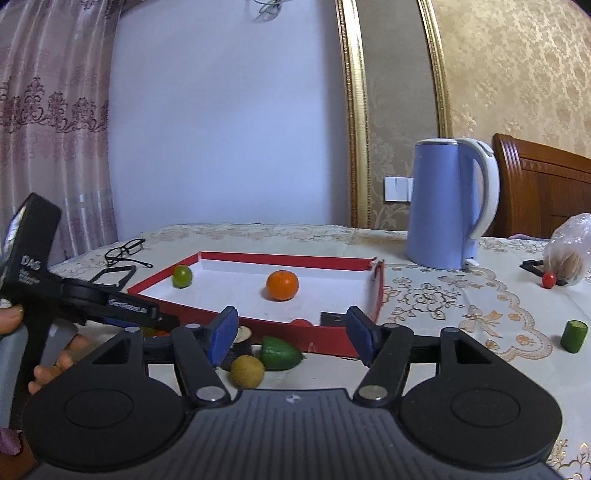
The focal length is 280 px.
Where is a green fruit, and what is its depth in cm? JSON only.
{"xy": [183, 276], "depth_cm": 40.7}
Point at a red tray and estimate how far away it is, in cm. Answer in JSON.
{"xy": [332, 338], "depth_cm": 23.8}
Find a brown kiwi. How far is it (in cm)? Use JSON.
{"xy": [246, 370], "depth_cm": 20.5}
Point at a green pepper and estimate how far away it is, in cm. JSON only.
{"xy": [278, 353], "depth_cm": 22.6}
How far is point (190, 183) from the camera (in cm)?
117.0
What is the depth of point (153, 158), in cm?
116.7
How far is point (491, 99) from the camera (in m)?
0.83
